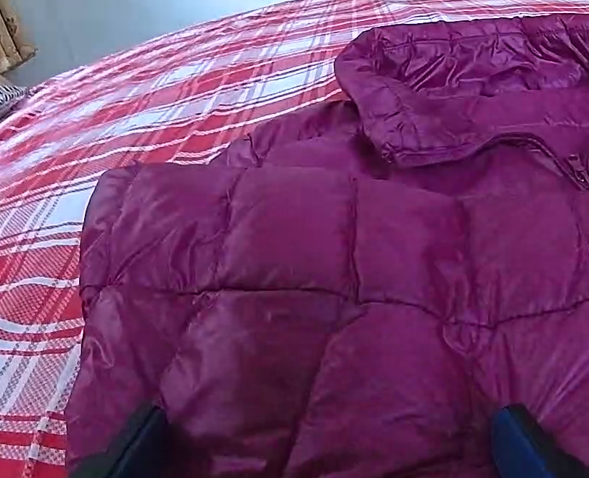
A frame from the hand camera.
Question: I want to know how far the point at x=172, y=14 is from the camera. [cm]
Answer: The depth is 183.2 centimetres.

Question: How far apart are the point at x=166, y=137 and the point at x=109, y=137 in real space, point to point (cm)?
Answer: Around 9.4 centimetres, point to point.

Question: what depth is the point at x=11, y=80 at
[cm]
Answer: Close to 151.1 centimetres.

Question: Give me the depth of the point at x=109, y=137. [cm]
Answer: I'd say 43.7 centimetres.

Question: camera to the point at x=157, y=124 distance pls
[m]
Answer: Close to 0.426 metres.

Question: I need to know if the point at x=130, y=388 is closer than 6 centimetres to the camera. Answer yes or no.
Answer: No.

